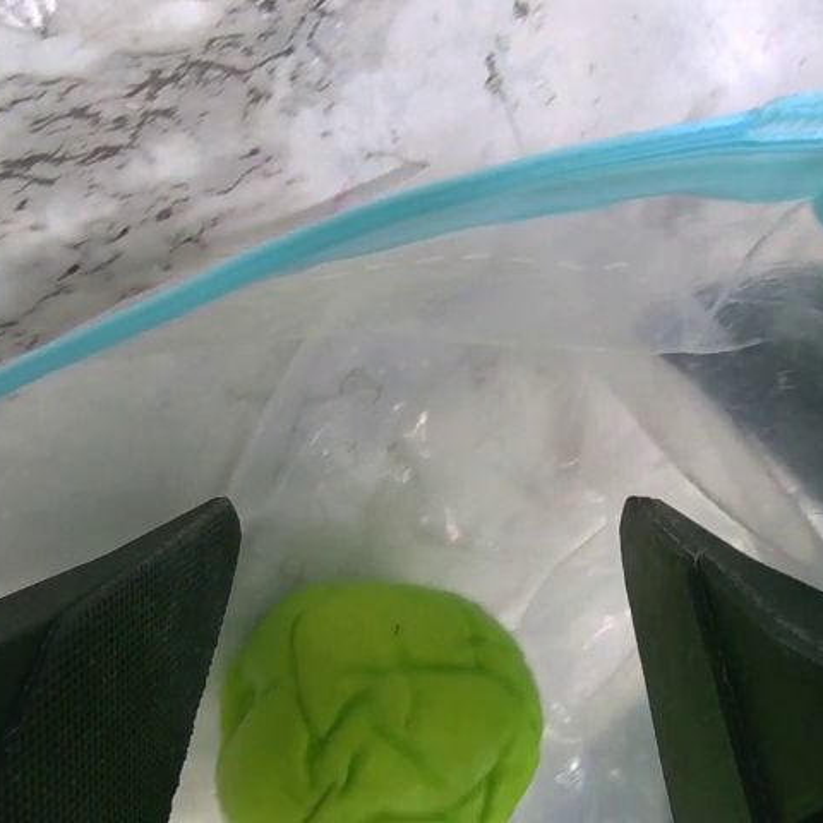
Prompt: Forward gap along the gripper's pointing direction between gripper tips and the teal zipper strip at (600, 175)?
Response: 0.091 metres

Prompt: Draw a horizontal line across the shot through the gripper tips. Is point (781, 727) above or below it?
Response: below

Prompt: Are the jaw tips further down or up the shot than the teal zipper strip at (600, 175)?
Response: down

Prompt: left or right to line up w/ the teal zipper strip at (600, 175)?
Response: right

